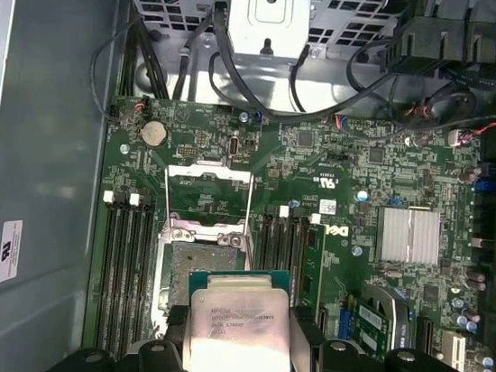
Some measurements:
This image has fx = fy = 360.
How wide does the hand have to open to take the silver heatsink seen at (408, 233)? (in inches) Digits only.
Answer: 1.8
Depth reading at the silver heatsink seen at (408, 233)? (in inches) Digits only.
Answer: 10.8
